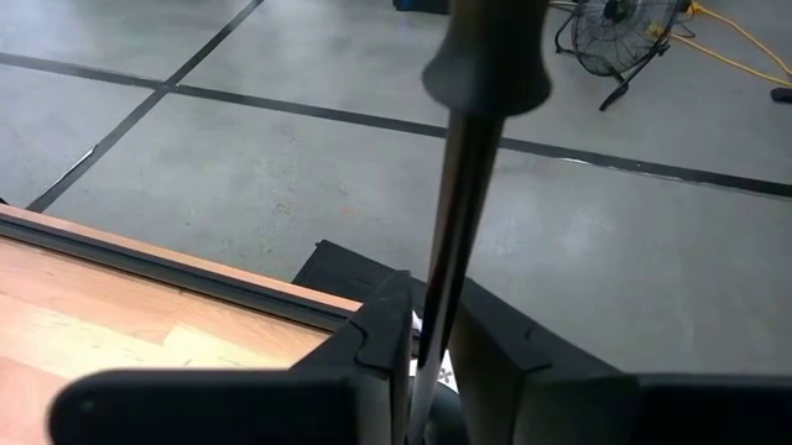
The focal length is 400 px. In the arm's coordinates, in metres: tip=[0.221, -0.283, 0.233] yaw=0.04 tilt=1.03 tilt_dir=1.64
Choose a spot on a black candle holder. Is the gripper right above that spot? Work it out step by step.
Black candle holder: pixel (464, 173)
Where the gripper would land: below the picture
Error right in the picture ~ 0.003 m
Error up in the picture ~ -0.012 m, after correcting for the viewing angle (in raw pixels, the point is above the landing spot)
Picture right, in the arm's axes = (cos(yaw), sin(yaw)) = (cos(0.04), sin(0.04)) = (0.999, 0.040)
Picture up, in the arm's axes = (-sin(yaw), cos(yaw)) = (-0.040, 0.999)
Move = error right * picture right + error up * picture up = 0.003 * (0.999, 0.040) + (-0.012) * (-0.040, 0.999) = (0.003, -0.012) m
New position = tip + move = (0.221, -0.283) + (0.003, -0.012) = (0.224, -0.295) m
Distance to move = sqrt(0.003**2 + (-0.012)**2) = 0.012 m
Lined up (within 0.02 m)? 0.012 < 0.02, so yes
